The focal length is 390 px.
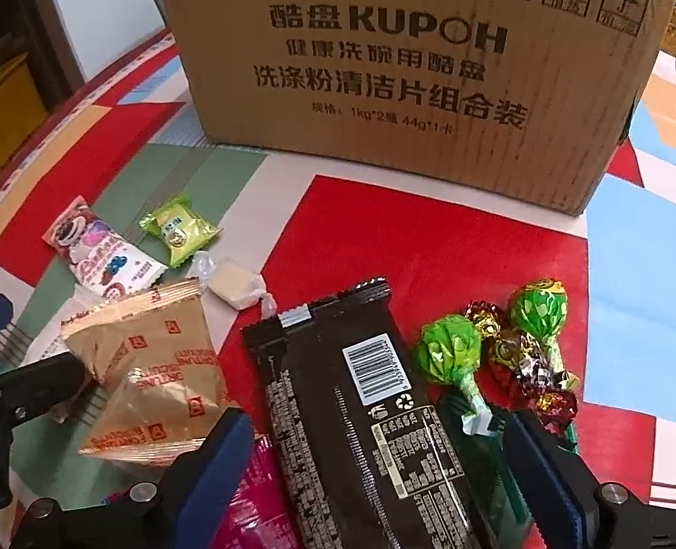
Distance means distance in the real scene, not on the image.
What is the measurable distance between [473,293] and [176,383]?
124 mm

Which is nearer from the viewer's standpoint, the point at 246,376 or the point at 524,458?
the point at 524,458

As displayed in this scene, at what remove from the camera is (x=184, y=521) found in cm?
6.5

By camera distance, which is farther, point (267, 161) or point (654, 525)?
point (267, 161)

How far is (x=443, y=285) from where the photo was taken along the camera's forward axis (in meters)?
0.17

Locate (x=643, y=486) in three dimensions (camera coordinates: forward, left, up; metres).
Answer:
(0.103, -0.119, -0.083)

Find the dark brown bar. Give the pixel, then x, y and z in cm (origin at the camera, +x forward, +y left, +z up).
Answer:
[379, 439], at (11.1, -1.2, -5.0)

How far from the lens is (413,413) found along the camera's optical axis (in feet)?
0.38

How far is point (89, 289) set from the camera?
17.1cm

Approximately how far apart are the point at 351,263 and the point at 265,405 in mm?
73

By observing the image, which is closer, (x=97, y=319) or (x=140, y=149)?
(x=97, y=319)

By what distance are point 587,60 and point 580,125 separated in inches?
1.28

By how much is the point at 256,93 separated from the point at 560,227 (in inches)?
6.86

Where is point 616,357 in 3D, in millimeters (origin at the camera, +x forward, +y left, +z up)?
(137, -120, -35)

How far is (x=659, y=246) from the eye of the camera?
168 mm

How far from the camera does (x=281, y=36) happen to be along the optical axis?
6.21 inches

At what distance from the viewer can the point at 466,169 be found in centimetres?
18.6

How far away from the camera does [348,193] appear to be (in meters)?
0.20
